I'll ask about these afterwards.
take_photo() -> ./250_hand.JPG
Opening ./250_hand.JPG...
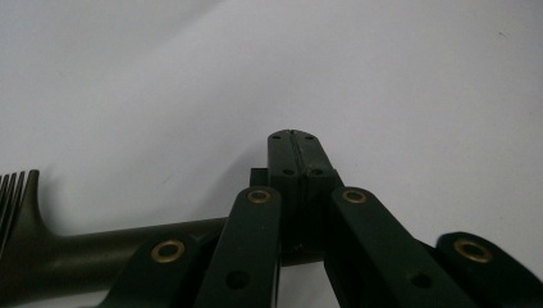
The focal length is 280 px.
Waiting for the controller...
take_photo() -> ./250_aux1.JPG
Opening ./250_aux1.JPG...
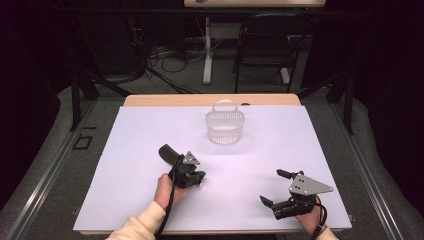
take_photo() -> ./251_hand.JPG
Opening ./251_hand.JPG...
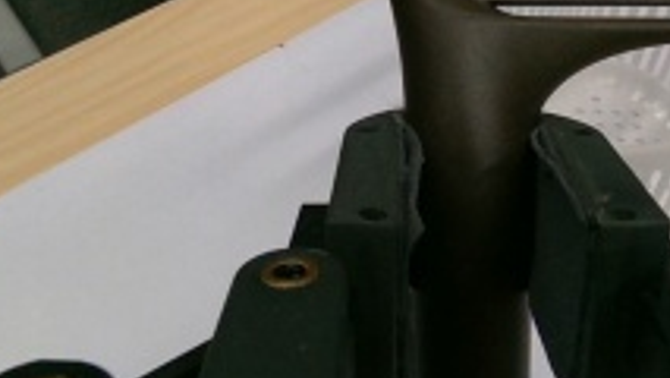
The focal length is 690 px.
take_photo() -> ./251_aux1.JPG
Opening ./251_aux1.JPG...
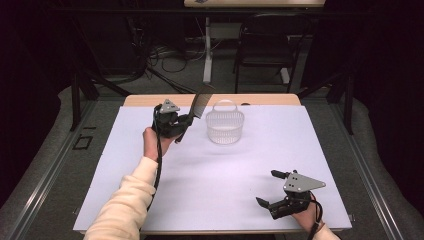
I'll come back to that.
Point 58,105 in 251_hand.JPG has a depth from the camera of 14.5 inches.
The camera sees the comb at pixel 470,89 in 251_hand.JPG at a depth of 3.8 inches.
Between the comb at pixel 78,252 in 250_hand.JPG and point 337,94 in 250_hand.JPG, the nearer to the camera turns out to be the comb at pixel 78,252 in 250_hand.JPG.
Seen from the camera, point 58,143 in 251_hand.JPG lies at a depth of 13.9 inches.
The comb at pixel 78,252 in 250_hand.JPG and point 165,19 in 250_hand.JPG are 4.6 inches apart.
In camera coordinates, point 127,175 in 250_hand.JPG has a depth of 4.5 inches.
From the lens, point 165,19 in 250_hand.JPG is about 5.7 inches away.
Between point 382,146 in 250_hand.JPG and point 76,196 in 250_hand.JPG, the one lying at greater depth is point 382,146 in 250_hand.JPG.
